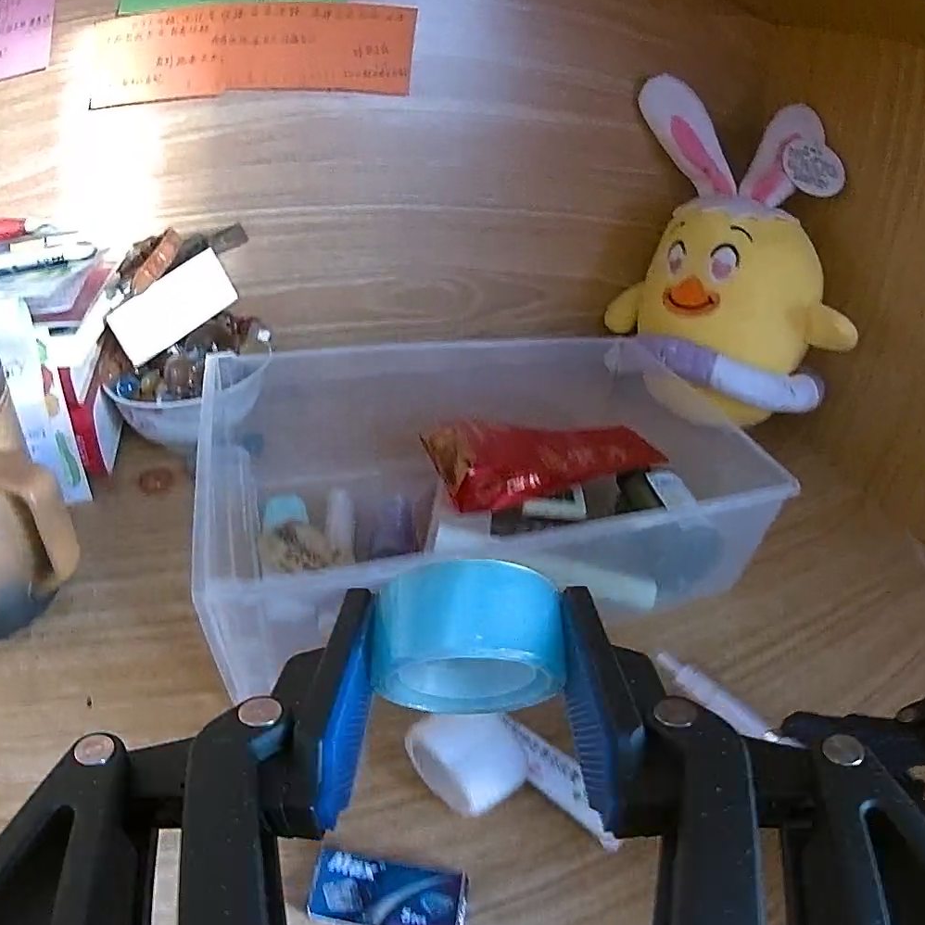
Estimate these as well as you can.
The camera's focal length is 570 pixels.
Query: A guess about which side of the brown mug the red snack packet near <493, 466> is on turned out incorrect. Which side was guessed, left or right?
Result: left
Query: Would a stick that only spans the distance from the camera to the red snack packet near <493, 466> be long enough to touch the brown mug from the camera?
Result: yes
Query: If the lens is focused on the brown mug, should I tell the photographer to turn the focus farther or nearer to sharpen the blue tape roll?
Result: nearer
Query: Which way, leftward or rightward in the camera's view, must the brown mug be slid to knock into the red snack packet near <493, 466>?
Result: rightward
Query: Sliding the yellow plush chick straight sideways out of the frame, which way is the longer trip, left or right?
Result: left
Query: If the picture were rotated 270 degrees clockwise, would the yellow plush chick appear above or below the blue tape roll?
Result: above
